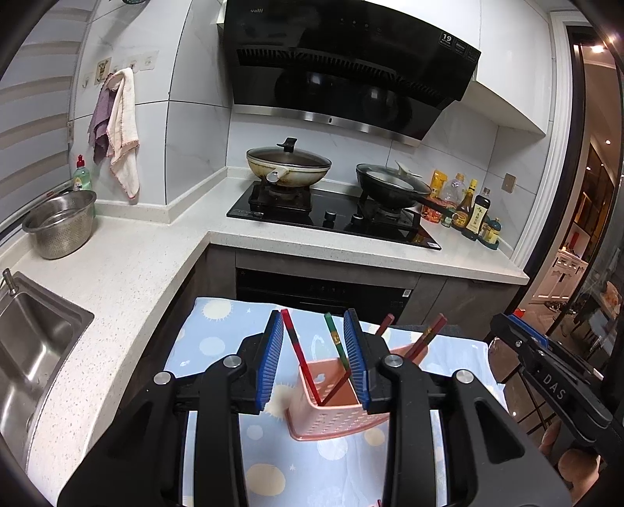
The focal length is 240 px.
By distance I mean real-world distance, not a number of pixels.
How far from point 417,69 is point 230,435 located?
0.965 meters

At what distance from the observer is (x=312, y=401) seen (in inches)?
8.15

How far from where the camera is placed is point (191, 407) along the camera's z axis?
0.063 metres

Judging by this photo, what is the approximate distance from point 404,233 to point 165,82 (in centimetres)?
92.6

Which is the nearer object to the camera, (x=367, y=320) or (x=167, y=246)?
(x=167, y=246)

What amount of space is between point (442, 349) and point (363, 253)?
34.4 centimetres

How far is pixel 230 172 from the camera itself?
110.6 centimetres

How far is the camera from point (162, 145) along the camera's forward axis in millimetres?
505

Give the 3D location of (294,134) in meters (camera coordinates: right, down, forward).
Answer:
(-0.084, -0.562, 1.036)

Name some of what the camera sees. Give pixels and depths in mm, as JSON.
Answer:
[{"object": "green chopstick", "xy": [335, 335], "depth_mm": 240}, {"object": "red chopstick", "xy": [299, 351], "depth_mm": 235}, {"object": "light blue sun-print cloth", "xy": [218, 335], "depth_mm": 409}, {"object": "pink perforated plastic basket", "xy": [332, 413], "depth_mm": 214}]

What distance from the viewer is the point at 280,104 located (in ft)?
2.933

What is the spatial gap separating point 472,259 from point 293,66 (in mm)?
1039

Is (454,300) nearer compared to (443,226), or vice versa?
(454,300)

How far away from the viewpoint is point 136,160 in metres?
0.512

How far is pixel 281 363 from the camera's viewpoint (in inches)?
15.36

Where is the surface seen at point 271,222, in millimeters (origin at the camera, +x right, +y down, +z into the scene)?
(-128, -97, 737)

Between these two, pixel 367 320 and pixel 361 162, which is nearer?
pixel 367 320

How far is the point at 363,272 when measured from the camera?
0.723 metres
